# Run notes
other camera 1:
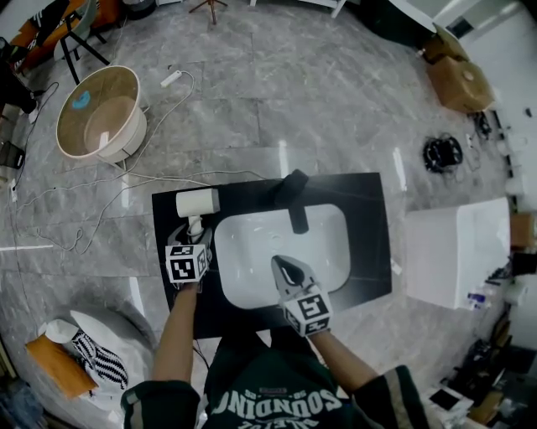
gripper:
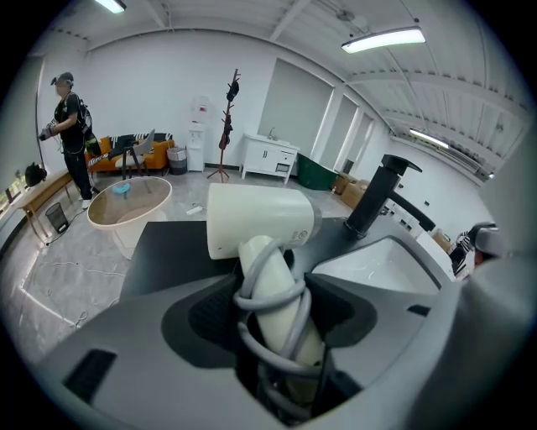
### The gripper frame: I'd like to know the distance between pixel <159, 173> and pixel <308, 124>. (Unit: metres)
3.11 m.

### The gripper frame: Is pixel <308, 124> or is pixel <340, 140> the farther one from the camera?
Pixel <340, 140>.

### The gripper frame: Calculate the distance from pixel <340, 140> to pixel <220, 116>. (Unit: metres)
3.01 m.

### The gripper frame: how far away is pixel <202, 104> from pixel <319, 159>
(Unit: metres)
2.77 m.

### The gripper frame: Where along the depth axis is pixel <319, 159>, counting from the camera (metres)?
2.95 m.

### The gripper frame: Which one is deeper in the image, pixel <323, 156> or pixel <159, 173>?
Pixel <323, 156>.

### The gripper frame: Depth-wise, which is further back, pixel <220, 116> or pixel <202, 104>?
Pixel <220, 116>.

